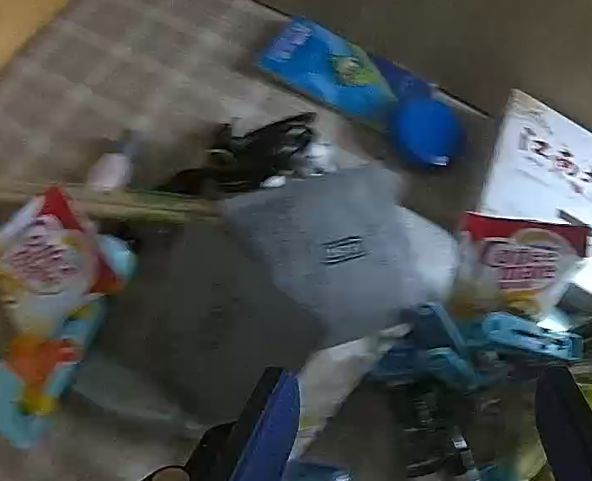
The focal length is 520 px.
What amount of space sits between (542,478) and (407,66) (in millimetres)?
246

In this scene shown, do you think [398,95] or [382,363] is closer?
[382,363]

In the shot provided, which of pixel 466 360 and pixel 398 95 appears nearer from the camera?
pixel 466 360

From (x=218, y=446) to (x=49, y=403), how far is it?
12.4cm

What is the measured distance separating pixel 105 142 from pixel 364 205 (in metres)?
0.140

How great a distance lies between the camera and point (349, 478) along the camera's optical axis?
200mm

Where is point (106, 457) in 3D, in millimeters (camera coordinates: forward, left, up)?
(190, 82, -86)

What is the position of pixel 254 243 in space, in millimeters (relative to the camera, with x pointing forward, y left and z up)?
(194, 16, -1)

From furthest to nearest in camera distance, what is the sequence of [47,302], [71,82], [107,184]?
1. [71,82]
2. [107,184]
3. [47,302]

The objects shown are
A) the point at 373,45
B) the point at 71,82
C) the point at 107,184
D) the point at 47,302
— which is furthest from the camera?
the point at 373,45

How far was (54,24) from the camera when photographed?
0.280 metres

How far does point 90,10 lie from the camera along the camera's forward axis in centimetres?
28.9

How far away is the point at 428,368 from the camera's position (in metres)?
0.198

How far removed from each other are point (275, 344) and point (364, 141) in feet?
0.454

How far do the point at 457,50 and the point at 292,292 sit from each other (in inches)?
7.44

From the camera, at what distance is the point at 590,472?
70 mm

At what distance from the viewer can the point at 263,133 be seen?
0.238 metres

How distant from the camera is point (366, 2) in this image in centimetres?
28.4

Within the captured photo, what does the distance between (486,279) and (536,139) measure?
0.332 feet

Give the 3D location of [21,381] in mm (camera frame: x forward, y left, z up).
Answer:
(181, 112, -53)

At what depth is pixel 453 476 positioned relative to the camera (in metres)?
0.199

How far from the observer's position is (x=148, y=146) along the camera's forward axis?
25.6cm

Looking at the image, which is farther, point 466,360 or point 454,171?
point 454,171
